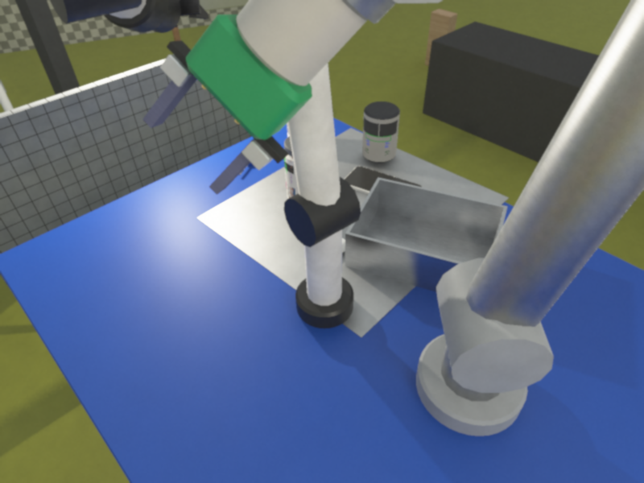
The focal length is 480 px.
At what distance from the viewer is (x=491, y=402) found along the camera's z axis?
588mm

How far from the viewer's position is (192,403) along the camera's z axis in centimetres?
63.4

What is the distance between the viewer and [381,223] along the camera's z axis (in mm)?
885

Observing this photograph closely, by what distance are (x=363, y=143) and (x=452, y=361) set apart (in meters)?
0.62

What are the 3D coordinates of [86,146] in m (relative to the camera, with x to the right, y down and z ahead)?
(-0.528, -0.214, 1.073)

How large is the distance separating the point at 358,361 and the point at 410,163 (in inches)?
20.15

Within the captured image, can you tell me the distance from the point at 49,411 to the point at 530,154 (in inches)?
88.42

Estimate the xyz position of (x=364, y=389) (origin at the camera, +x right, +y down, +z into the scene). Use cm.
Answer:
(5.7, 19.8, 64.3)

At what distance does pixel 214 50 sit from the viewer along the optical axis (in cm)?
33.5

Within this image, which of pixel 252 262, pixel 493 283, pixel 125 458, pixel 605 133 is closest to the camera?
pixel 605 133

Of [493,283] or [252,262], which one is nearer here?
[493,283]

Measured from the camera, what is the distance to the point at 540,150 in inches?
90.06

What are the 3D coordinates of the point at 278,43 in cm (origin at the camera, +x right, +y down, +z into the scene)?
(-2.9, -13.0, 31.5)

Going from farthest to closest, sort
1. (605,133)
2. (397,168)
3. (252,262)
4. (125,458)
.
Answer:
1. (397,168)
2. (252,262)
3. (125,458)
4. (605,133)

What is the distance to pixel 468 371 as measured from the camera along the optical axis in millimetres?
514

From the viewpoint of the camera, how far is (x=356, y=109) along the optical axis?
276.7 centimetres

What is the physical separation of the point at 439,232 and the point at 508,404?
35.2cm

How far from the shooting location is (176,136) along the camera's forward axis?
122.2 centimetres

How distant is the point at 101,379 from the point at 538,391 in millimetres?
594

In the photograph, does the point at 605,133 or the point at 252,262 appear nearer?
the point at 605,133

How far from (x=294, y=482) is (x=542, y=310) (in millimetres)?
339

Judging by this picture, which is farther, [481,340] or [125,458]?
[125,458]

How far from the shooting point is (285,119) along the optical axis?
1.161ft
